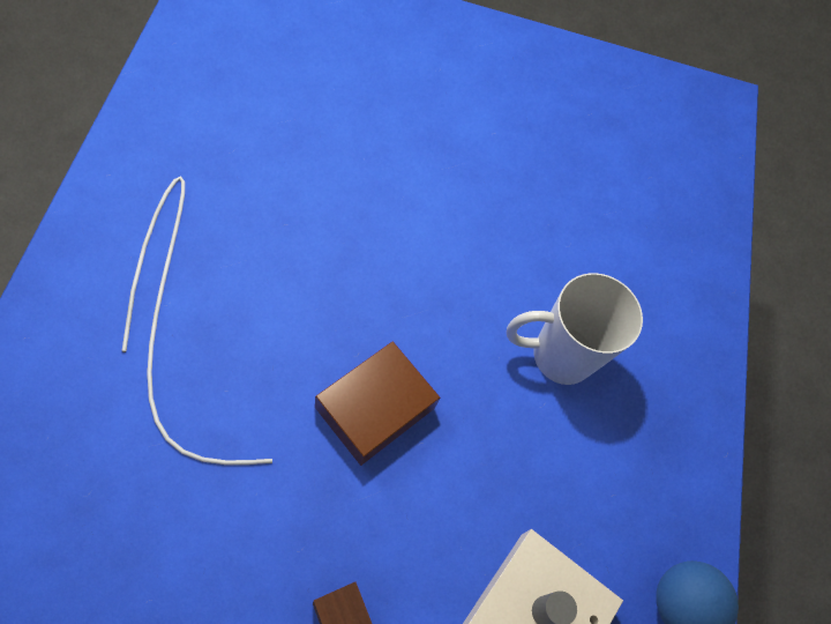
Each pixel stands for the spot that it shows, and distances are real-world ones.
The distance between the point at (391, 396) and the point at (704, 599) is 311 millimetres.
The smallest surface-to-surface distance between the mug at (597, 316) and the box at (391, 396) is 88 millimetres.
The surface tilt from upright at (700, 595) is 69°.
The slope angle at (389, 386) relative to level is 0°.
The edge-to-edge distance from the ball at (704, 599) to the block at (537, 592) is 32 millimetres.
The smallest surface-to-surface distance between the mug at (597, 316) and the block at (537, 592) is 151 millimetres.
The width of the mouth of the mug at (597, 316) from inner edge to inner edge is 75 millimetres.
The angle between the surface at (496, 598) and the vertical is 89°.
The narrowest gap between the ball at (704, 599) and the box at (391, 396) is 247 millimetres.
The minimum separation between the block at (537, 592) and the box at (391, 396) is 139 millimetres.
